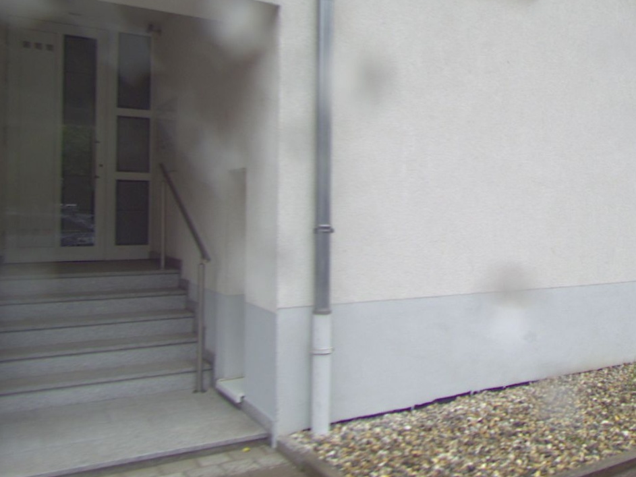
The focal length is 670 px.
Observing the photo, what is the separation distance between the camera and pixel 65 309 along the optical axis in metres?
5.83

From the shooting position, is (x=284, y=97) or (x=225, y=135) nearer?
(x=284, y=97)

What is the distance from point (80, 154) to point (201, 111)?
2076mm

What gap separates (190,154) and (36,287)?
161 cm

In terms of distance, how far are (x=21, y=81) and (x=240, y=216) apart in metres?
3.38

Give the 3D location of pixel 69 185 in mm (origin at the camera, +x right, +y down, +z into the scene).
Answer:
(-2479, -537, 7310)

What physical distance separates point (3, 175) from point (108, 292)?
1.86 meters

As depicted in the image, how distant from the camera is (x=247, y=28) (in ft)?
15.7

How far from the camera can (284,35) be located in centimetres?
421

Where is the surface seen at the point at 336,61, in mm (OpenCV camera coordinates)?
(125, -1114, 4376)

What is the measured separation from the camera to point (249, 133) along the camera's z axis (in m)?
4.72

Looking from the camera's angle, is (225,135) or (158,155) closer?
(225,135)

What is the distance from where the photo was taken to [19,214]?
713 centimetres

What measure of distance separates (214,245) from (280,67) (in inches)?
70.2

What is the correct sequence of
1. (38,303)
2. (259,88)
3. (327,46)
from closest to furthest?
(327,46)
(259,88)
(38,303)

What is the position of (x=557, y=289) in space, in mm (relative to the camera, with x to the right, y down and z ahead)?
(1964, 405, 5286)

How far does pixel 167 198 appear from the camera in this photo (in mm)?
6410

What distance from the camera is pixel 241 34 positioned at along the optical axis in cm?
488

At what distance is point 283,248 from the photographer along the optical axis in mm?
4266

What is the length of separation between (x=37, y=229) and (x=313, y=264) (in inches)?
154

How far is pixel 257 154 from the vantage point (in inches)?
182

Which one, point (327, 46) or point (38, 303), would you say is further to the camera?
point (38, 303)

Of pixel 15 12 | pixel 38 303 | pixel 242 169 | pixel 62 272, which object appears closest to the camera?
pixel 242 169
